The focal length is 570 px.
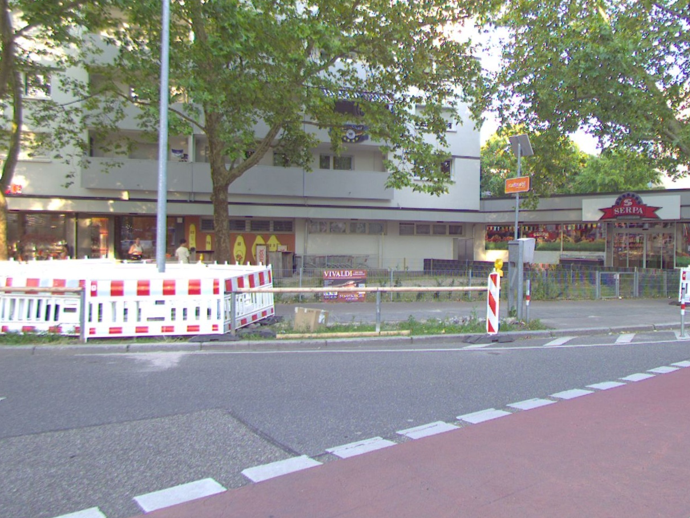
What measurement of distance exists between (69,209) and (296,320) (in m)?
19.2

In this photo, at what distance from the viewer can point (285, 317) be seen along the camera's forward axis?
11.5 m

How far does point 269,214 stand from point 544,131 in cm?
1305

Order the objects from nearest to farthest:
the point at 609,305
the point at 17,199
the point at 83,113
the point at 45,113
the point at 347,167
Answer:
1. the point at 609,305
2. the point at 45,113
3. the point at 17,199
4. the point at 83,113
5. the point at 347,167

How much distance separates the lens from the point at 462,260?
26.7 m

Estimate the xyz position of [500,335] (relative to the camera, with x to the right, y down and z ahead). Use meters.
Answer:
(2.73, 1.28, 9.74)

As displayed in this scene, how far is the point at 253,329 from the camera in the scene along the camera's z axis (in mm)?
9737

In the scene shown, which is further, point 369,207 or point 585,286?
point 369,207

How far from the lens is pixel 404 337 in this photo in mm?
9725

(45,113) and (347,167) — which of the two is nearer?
(45,113)

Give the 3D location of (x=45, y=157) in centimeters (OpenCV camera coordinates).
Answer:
(-1385, -457, 2723)

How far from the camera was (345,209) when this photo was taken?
28.2 meters

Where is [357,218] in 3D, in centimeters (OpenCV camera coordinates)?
(73, -210, 3046)

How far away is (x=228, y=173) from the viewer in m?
22.9

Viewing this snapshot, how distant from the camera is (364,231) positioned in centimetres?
3071

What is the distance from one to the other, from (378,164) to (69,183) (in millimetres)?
15466

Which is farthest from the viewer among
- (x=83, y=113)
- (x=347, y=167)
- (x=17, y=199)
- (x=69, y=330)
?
(x=347, y=167)

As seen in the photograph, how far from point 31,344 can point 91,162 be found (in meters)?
20.3

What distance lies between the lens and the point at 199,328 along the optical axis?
30.7ft

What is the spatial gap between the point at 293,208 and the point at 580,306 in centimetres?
1621

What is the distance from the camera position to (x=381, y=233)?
1208 inches

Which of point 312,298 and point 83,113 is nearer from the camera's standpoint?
point 312,298

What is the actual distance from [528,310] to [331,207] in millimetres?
15961
